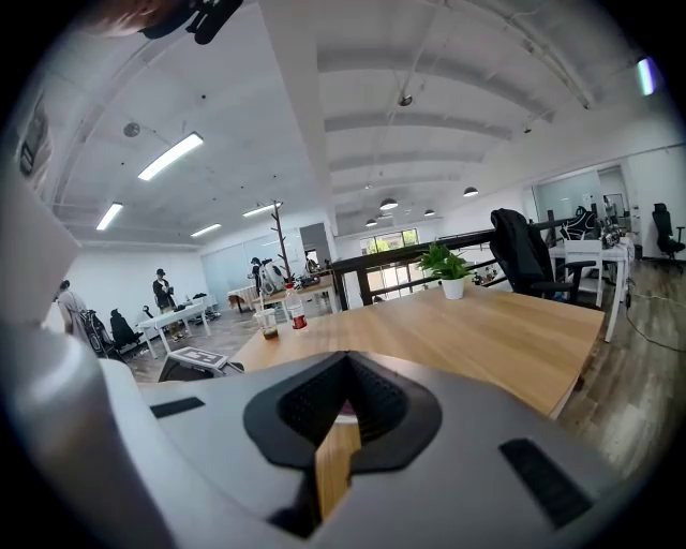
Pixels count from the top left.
Question: Next: the spot at pixel x=289, y=334 or the spot at pixel x=348, y=226, which is closer to the camera?
Answer: The spot at pixel x=289, y=334

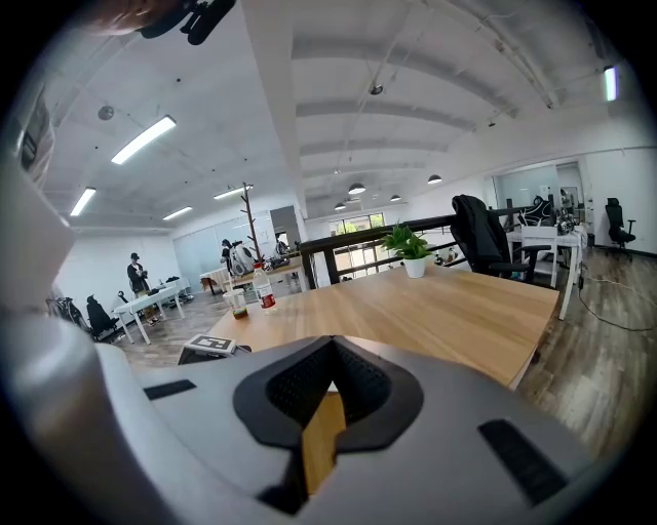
Question: Next: the office chair @ x=477, y=236 or the spot at pixel x=230, y=185, which is closer to the camera?
Answer: The office chair @ x=477, y=236

